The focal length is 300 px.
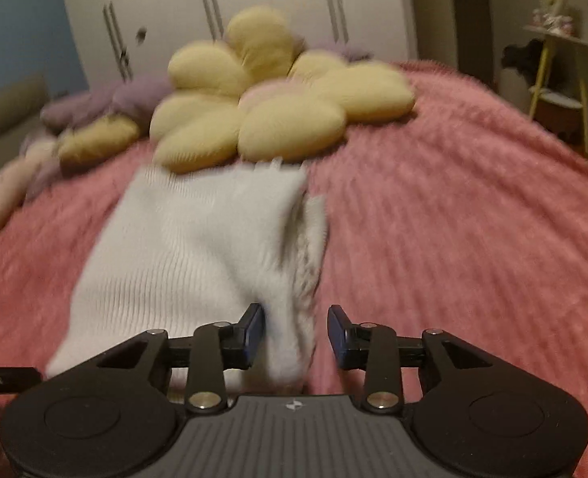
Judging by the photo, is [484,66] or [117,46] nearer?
[117,46]

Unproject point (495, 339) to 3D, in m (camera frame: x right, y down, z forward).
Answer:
(0.122, 0.061, 0.145)

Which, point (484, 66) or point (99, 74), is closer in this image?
point (99, 74)

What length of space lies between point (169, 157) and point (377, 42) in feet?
6.087

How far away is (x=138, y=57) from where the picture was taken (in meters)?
1.755

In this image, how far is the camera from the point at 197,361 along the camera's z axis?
72 millimetres

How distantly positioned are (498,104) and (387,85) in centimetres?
25.2

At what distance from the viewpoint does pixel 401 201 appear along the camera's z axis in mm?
268

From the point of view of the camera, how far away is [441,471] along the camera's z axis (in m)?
0.034

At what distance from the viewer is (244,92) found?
0.581 metres

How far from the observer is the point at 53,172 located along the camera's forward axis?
2.264 feet

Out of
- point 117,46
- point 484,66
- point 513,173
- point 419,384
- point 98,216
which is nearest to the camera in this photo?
point 419,384

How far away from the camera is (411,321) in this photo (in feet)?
0.575

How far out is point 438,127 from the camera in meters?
0.376

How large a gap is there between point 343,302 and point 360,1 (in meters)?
2.056

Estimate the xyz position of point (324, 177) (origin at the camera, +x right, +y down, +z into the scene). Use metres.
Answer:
(0.035, -0.068, 0.332)

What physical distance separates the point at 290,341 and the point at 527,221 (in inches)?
9.24

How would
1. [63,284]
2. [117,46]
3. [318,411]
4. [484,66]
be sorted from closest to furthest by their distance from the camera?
[318,411]
[63,284]
[117,46]
[484,66]

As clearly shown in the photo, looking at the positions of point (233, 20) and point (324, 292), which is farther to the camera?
point (233, 20)

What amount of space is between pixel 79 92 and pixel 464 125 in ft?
8.758

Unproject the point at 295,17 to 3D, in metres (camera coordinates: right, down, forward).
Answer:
(0.012, -1.446, 1.581)

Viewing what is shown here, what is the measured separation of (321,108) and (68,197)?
599mm

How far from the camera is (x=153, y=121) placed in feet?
1.869
